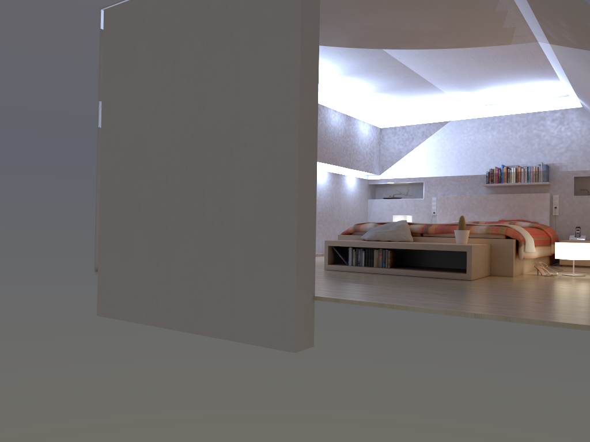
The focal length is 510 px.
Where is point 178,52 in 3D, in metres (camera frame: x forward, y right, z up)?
(3.74, -0.85, 1.23)

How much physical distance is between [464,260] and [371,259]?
2.95 feet

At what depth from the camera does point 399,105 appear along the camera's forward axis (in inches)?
316

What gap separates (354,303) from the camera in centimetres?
311

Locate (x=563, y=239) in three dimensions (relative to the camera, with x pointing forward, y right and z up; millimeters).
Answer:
(7308, 3836, -260)

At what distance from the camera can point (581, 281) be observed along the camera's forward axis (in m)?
4.52

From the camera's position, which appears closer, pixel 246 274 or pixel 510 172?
pixel 246 274

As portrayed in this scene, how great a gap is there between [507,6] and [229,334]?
3612 millimetres

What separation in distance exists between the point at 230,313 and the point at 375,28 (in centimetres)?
317

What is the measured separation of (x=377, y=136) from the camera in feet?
29.0

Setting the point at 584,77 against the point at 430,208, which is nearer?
the point at 584,77

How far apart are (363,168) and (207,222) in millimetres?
5257

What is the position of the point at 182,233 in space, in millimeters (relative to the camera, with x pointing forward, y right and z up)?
(3681, -812, -93)

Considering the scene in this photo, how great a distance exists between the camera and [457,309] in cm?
281

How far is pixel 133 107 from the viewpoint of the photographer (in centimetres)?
403

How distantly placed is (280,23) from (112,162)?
1.86 m

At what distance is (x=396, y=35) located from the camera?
16.8ft

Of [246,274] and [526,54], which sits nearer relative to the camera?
[246,274]

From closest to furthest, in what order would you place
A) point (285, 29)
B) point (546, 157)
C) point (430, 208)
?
point (285, 29), point (546, 157), point (430, 208)

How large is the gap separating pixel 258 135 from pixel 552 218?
225 inches

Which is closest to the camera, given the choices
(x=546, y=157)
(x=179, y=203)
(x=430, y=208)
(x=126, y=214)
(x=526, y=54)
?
(x=179, y=203)

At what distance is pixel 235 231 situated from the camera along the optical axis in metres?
3.39

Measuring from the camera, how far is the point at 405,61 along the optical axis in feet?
19.5
